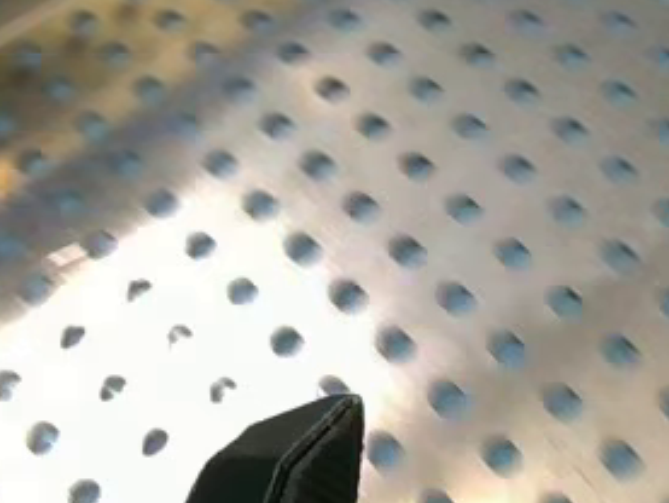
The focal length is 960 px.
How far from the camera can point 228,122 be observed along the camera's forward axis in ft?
0.753

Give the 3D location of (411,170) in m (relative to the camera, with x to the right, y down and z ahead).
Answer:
(0.017, -0.018, 0.218)

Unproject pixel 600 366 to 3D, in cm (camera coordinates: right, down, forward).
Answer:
(5.3, 2.3, 18.4)

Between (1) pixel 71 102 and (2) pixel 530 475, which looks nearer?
(2) pixel 530 475

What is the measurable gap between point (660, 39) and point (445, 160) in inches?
2.48

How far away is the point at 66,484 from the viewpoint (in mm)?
187

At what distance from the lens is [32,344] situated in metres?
0.205

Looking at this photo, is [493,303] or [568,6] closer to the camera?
[493,303]

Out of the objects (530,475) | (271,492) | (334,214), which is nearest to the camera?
(271,492)

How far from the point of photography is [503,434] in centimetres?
18.0

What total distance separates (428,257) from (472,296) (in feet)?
0.043

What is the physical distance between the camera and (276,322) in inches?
7.86

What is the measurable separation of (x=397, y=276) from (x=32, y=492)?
0.082 m

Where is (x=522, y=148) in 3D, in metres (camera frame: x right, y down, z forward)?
(0.042, -0.023, 0.214)

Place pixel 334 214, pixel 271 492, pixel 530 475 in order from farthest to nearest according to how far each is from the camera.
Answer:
pixel 334 214 → pixel 530 475 → pixel 271 492

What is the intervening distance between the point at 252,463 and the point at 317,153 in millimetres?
145

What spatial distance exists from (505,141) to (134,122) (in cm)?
8.6

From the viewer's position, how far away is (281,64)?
0.236 metres

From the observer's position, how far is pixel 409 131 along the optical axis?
0.724 ft

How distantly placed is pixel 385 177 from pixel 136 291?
5.8cm

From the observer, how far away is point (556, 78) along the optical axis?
224mm

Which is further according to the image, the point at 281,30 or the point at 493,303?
the point at 281,30

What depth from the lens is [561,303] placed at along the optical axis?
19.3 cm
